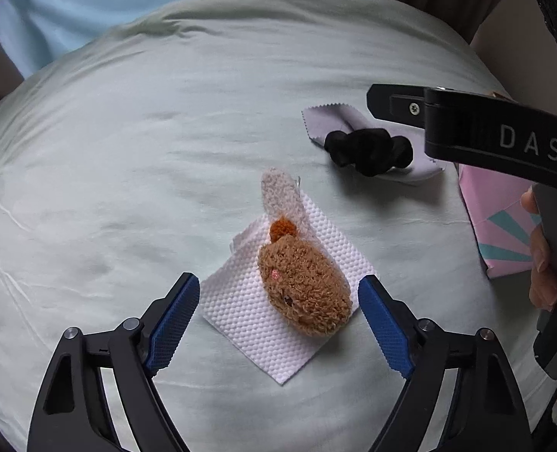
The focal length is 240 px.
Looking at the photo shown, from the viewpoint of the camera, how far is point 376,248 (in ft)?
0.585

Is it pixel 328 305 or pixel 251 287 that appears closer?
pixel 328 305

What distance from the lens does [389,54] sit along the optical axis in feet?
0.910

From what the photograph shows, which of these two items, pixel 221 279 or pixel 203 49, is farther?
pixel 203 49

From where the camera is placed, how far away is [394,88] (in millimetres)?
90

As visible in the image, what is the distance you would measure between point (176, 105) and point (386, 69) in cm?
29.0

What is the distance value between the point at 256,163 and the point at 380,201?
0.114 m

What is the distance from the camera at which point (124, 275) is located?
0.516ft

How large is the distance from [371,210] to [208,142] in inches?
6.23

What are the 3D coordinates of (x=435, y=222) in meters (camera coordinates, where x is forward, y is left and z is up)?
(0.189, -0.150, 0.002)

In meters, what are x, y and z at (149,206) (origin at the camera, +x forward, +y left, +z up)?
(0.178, 0.109, 0.015)

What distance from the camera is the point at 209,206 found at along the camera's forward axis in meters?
0.182

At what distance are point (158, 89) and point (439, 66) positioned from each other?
476mm

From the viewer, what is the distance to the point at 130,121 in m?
0.208

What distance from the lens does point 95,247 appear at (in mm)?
162

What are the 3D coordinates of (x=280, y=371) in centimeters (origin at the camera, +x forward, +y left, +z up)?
(14.3, -0.1, -10.3)

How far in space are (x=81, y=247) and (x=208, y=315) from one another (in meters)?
0.140

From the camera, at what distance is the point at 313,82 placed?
0.784 ft

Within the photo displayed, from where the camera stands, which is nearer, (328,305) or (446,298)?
(328,305)

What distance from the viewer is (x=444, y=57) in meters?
0.305

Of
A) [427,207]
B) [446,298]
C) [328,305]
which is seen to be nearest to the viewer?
[328,305]

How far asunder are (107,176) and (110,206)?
0.037m

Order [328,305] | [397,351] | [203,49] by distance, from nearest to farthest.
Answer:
1. [397,351]
2. [328,305]
3. [203,49]
